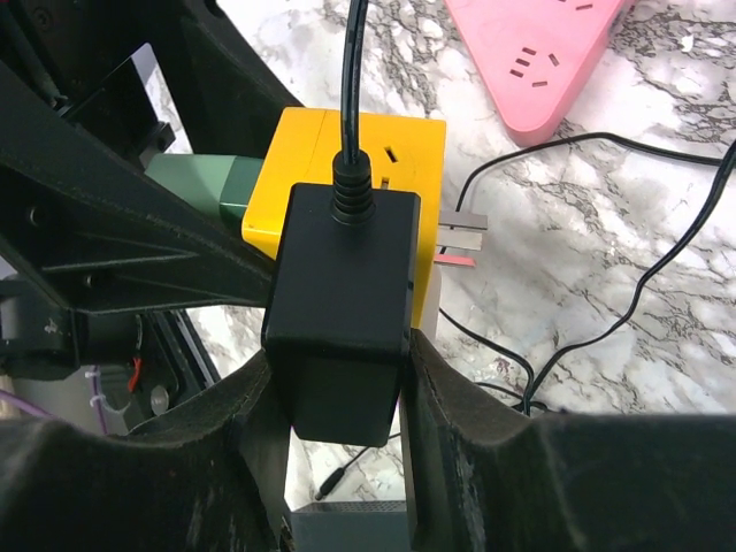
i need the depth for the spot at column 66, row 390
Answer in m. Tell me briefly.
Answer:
It's roughly 0.572 m from the lens.
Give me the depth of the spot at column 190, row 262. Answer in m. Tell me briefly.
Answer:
0.141 m.
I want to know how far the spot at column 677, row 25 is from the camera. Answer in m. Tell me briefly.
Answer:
0.233 m or so.
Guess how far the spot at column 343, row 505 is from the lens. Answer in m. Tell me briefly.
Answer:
Roughly 0.313 m from the viewpoint.
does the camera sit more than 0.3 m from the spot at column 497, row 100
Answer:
No
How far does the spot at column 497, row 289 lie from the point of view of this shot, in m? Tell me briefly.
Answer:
I'd say 0.275 m.
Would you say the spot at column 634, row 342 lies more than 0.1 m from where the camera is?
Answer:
Yes
